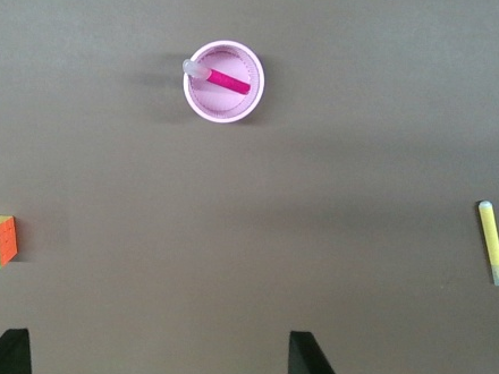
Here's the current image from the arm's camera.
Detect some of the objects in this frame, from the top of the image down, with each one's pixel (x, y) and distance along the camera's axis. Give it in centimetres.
- pink marker: [194, 69], 47.5 cm
- pink cup: [214, 103], 58.3 cm

